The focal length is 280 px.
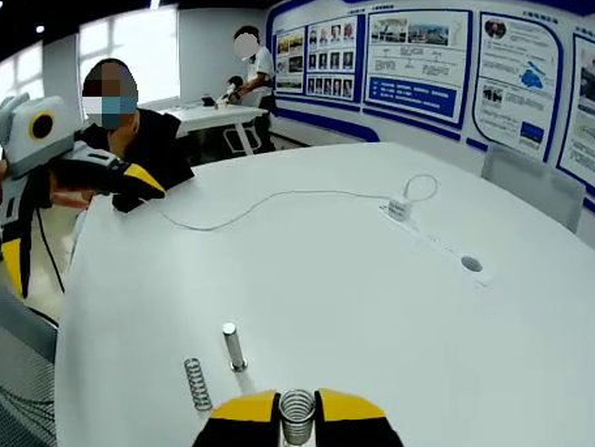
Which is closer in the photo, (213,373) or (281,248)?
(213,373)

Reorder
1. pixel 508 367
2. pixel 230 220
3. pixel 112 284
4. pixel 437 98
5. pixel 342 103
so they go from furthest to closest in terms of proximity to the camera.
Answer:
pixel 342 103 > pixel 437 98 > pixel 230 220 > pixel 112 284 > pixel 508 367

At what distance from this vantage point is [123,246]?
1.346ft

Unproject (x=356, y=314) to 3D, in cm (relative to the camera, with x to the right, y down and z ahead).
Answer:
(6.7, 10.1, 29.3)

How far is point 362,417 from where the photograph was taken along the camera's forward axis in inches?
2.77

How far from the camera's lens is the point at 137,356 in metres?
0.229

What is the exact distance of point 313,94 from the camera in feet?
11.316

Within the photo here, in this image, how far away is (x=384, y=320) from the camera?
283 millimetres

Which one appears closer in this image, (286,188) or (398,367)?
(398,367)

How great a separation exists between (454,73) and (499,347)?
2.255 meters

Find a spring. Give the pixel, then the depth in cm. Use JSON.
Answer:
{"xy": [296, 425], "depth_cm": 9.1}

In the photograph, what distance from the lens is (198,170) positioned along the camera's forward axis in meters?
0.744

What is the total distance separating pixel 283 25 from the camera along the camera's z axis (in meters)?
3.510

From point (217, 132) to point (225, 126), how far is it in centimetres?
12.2

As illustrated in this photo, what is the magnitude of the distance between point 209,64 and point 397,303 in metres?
4.726

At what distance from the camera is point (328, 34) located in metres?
2.817

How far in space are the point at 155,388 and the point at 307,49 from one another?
398.5cm

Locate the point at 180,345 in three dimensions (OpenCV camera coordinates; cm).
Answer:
(-12.3, 12.4, 24.8)
